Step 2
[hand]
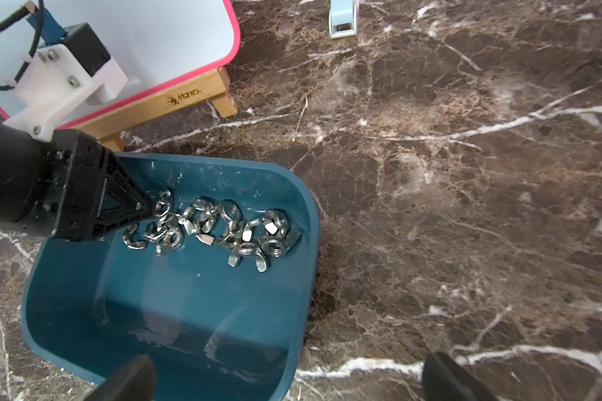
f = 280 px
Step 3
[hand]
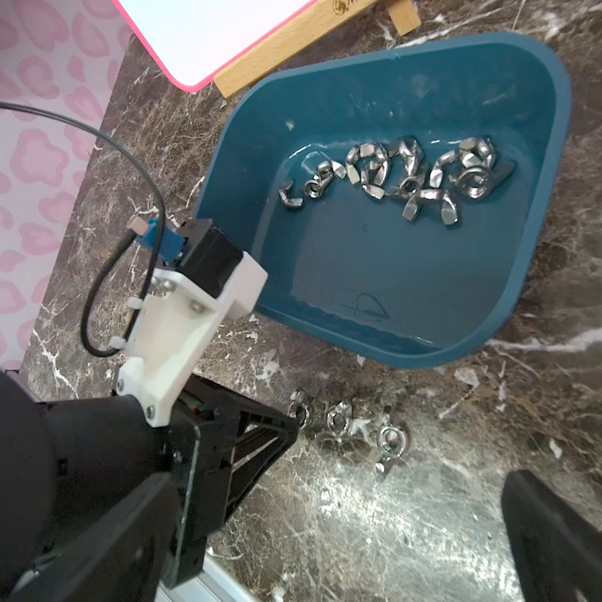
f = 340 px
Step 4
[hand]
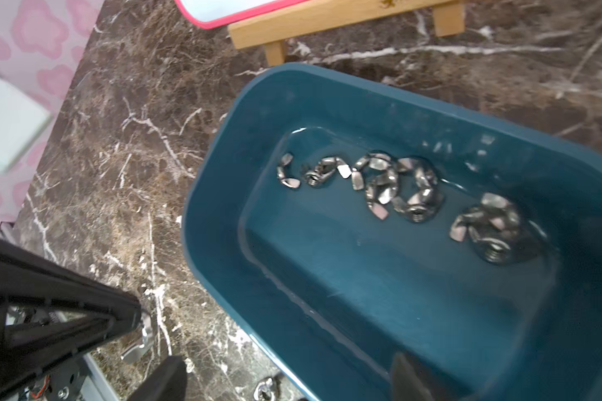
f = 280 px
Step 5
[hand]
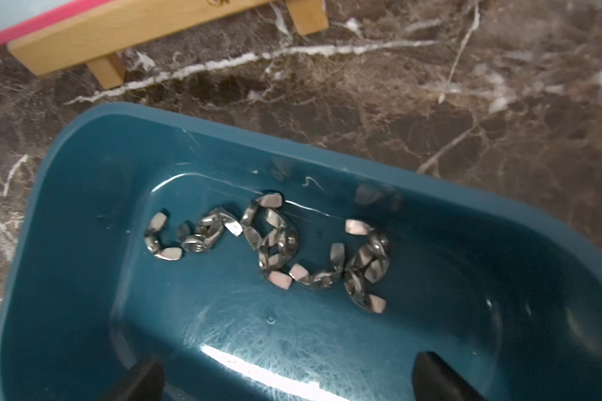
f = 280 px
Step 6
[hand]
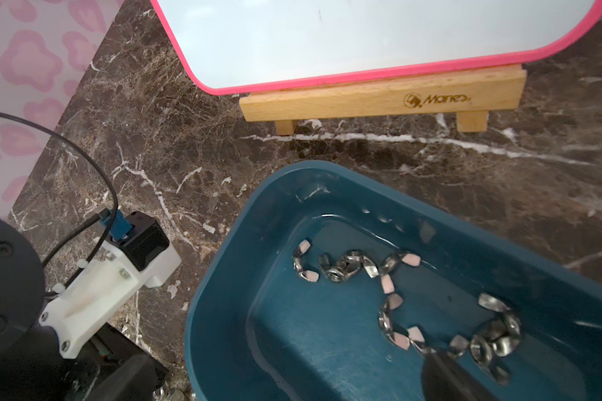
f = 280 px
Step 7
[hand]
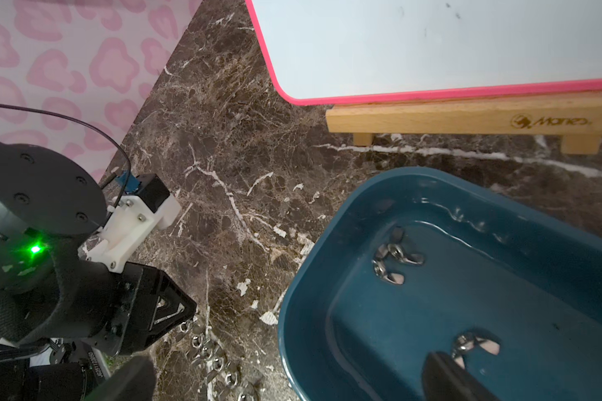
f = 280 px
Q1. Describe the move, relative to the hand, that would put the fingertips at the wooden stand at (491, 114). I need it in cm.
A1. 13.4 cm to the right, 6.1 cm up and 12.6 cm forward

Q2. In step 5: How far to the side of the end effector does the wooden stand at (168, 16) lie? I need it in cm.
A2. 6.1 cm to the left

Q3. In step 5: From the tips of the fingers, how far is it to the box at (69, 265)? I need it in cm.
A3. approximately 14.5 cm

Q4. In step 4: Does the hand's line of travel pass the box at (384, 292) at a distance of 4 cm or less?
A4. no

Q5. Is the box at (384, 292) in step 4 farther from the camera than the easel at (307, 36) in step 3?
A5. no

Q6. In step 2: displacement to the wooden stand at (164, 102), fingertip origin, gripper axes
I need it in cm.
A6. 12.0 cm to the left, 5.6 cm up and 23.0 cm forward

